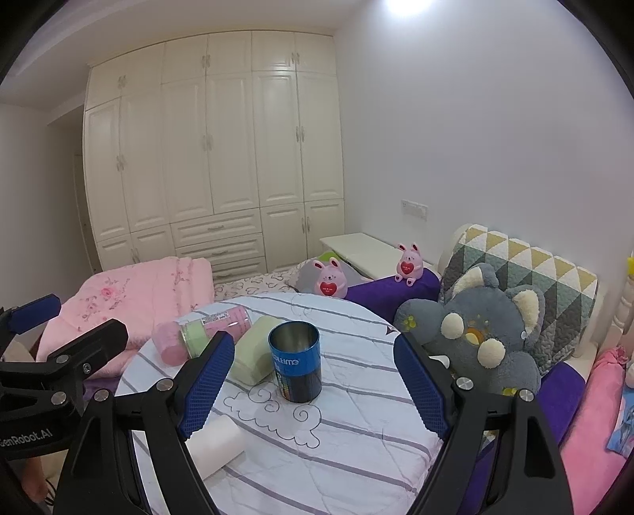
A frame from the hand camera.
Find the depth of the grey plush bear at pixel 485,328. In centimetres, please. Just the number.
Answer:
60.8
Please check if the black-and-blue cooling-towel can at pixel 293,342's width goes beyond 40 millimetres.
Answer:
Yes
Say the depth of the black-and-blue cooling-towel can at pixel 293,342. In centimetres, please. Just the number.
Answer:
32.4
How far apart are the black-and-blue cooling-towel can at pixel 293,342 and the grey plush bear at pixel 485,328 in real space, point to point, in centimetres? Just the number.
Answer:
63.6
